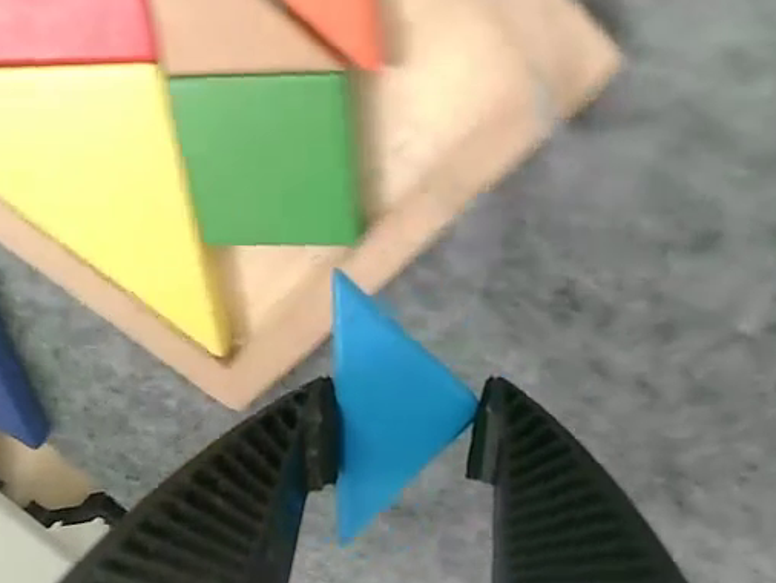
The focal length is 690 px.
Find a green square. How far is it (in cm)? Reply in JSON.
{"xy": [264, 154], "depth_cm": 13.9}
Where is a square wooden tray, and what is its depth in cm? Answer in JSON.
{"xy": [563, 52], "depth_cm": 12.8}
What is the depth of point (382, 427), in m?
0.121
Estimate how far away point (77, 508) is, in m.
0.217
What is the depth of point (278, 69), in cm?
13.2
